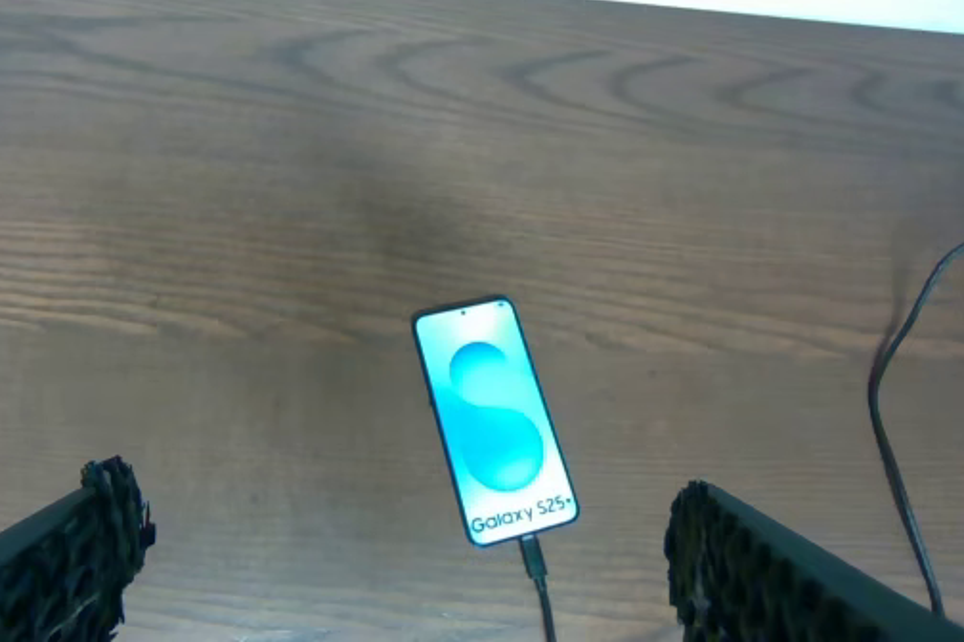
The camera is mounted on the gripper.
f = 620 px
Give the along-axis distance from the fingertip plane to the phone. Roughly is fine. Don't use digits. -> eleven inches
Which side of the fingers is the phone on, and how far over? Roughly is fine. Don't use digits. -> right: two inches
